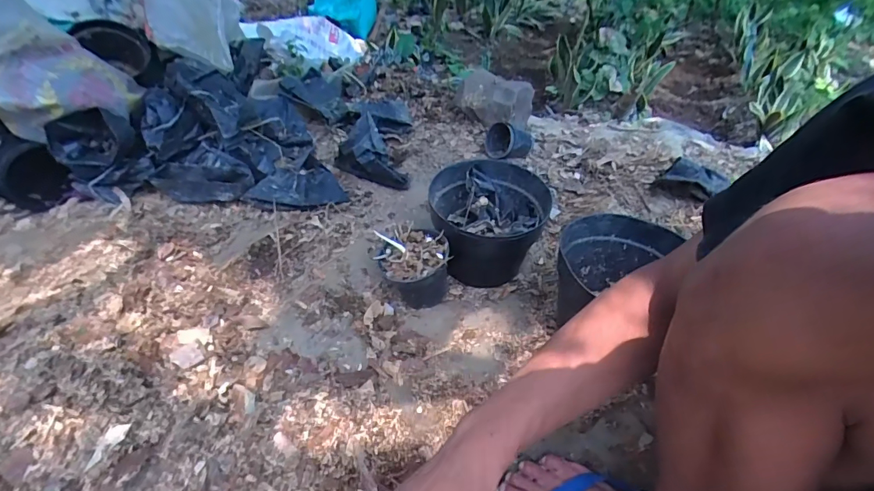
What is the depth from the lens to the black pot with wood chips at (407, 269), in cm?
76.5
